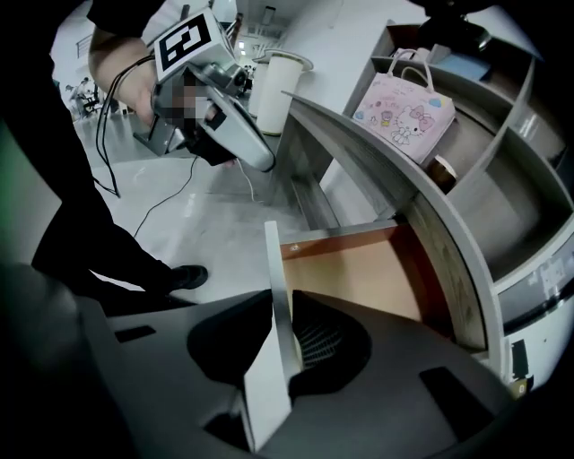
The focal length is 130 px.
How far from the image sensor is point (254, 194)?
0.98 m

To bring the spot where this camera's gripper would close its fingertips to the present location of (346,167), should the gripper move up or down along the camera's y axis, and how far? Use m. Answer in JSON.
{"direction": "up", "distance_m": 0.164}

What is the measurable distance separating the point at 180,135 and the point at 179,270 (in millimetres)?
615

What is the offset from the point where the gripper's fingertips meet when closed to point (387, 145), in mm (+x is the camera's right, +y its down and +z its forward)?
(121, -142, 9)

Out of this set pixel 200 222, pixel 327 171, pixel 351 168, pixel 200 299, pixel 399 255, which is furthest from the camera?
pixel 327 171

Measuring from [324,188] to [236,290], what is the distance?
2.814 feet

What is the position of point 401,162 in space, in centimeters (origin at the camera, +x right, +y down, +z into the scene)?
(11.8, -6.4, 10.5)

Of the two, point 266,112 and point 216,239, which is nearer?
point 216,239

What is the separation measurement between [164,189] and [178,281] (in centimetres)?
69.9

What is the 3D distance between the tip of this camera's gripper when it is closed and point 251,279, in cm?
63.0

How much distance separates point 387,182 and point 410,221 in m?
0.06

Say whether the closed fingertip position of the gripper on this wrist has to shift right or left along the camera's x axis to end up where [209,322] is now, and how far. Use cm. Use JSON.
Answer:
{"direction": "left", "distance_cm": 2.9}

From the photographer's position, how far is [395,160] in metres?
0.11

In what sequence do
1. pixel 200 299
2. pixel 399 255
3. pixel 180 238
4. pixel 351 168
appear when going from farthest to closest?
pixel 180 238
pixel 200 299
pixel 351 168
pixel 399 255

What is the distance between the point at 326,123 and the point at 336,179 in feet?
1.94

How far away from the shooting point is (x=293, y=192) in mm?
952

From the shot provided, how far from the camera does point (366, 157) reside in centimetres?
18.5

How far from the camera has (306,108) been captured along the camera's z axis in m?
0.36

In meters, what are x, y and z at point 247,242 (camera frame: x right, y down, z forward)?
(-0.232, 0.104, 0.780)

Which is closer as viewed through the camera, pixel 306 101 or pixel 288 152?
pixel 306 101

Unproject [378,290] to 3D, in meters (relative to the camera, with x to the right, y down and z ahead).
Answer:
(0.134, 0.096, 0.163)

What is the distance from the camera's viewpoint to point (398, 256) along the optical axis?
0.18m

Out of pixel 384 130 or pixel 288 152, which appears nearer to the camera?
pixel 384 130

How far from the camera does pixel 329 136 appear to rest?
27.2 centimetres

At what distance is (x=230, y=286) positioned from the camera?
610 millimetres

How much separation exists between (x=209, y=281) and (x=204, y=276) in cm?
4.9

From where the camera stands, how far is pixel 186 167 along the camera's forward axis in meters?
0.69
